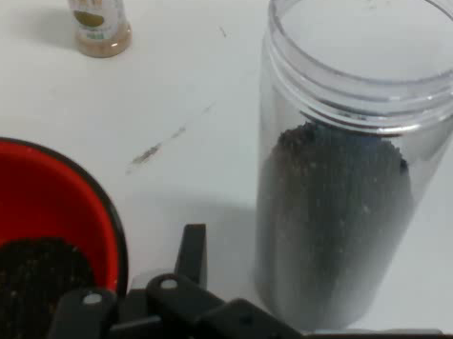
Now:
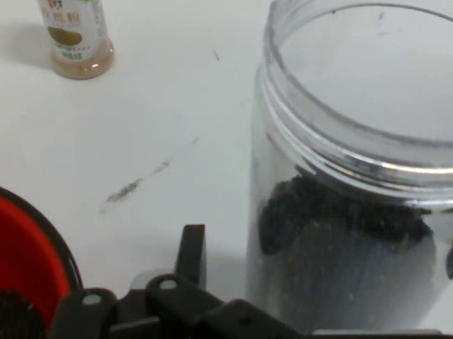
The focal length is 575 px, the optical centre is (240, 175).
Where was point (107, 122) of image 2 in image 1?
[128, 95]
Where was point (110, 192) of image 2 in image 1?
[134, 155]
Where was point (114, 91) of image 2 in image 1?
[133, 68]
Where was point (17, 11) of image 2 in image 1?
out of view
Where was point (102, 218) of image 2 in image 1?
[129, 178]
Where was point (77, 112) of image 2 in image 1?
[101, 87]
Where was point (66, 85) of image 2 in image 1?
[90, 63]
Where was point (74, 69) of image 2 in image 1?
[97, 48]
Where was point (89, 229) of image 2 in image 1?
[118, 188]
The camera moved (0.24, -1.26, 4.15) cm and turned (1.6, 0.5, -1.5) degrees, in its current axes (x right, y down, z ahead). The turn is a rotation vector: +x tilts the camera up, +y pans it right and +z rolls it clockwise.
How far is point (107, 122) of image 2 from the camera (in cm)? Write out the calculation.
In image 1: (128, 95)
Lens distortion: small
Without the rotation = (128, 95) rotated by (-1.6, -0.5, 1.5) degrees = (125, 108)
Parallax in x = 125 − 107 = 18 px
Pixels from centre = 125 − 240 = -115 px
Depth = (focal length × move right − pixels from centre × move ahead) ÷ parallax = (575 × 0.24 − (-115) × 4.15) ÷ 18 = (138 − (-477.25)) ÷ 18 = 615.25 ÷ 18 = 34.2 cm
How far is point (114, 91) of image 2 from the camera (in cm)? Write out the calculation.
In image 1: (133, 68)
Lens distortion: small
Without the rotation = (133, 68) rotated by (-1.6, -0.5, 1.5) degrees = (131, 82)
Parallax in x = 131 − 114 = 17 px
Pixels from centre = 131 − 240 = -109 px
Depth = (focal length × move right − pixels from centre × move ahead) ÷ parallax = (575 × 0.24 − (-109) × 4.15) ÷ 17 = (138 − (-452.35)) ÷ 17 = 590.35 ÷ 17 = 34.7 cm
